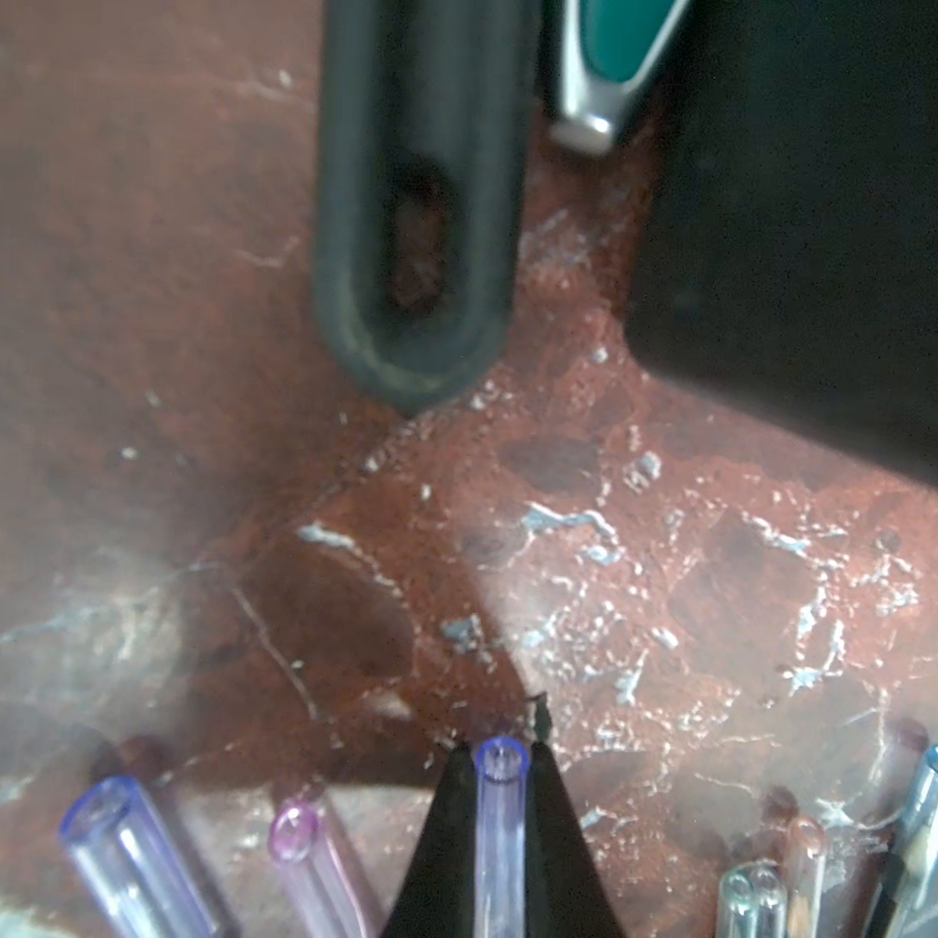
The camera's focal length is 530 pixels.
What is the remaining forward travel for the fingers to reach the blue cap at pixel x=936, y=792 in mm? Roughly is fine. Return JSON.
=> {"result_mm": 26}
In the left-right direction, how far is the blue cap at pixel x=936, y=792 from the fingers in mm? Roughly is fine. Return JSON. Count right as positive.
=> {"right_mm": 117}
